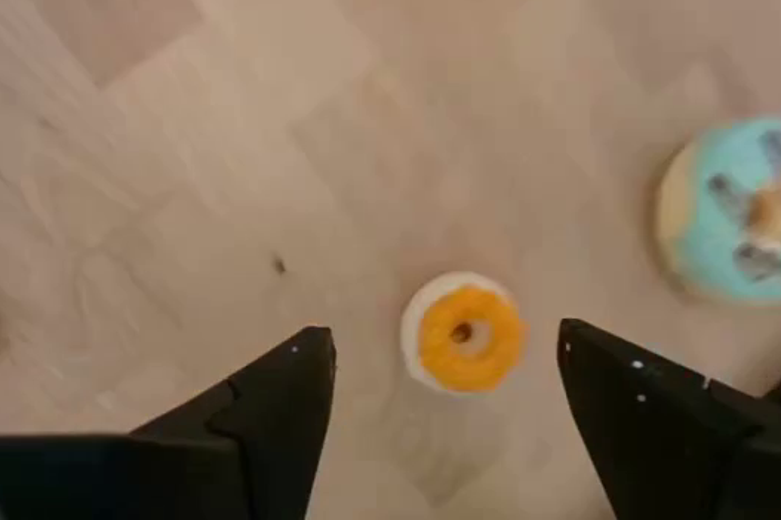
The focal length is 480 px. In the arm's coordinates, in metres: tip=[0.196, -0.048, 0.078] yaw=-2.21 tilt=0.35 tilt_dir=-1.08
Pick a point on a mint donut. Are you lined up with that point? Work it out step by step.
Mint donut: at (759, 209)
Spot straight below the gripper: (395, 291)
Gap right in the image ≈ 0.137 m
Gap up in the image ≈ 0.033 m
Image right, in the arm's axes = (cos(yaw), sin(yaw)) = (cos(-2.21), sin(-2.21)) = (-0.597, -0.803)
Image up, in the arm's axes = (-sin(yaw), cos(yaw)) = (0.803, -0.597)
Move = gap right × image right + gap up × image up = 0.137 × (-0.597, -0.803) + 0.033 × (0.803, -0.597) = (-0.055, -0.130) m
Goal = tip + move = (0.196, -0.048) + (-0.055, -0.130) = (0.141, -0.178) m
Length of the move = √((-0.055)² + (-0.130)²) = 0.141 m
Lined up (within 0.02 m)? 0.141 ≥ 0.02, so no
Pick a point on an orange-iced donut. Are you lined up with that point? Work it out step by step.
Orange-iced donut: at (466, 335)
Spot straight below the gripper: (395, 291)
Gap right in the image ≈ 0.025 m
Gap up in the image ≈ -0.015 m
Image right, in the arm's axes = (cos(yaw), sin(yaw)) = (cos(-2.21), sin(-2.21)) = (-0.597, -0.803)
Image up, in the arm's axes = (-sin(yaw), cos(yaw)) = (0.803, -0.597)
Move = gap right × image right + gap up × image up = 0.025 × (-0.597, -0.803) + (-0.015) × (0.803, -0.597) = (-0.027, -0.011) m
Goal = tip + move = (0.196, -0.048) + (-0.027, -0.011) = (0.169, -0.059) m
Length of the move = √((-0.027)² + (-0.011)²) = 0.029 m
Lined up (within 0.02 m)? 0.029 ≥ 0.02, so no
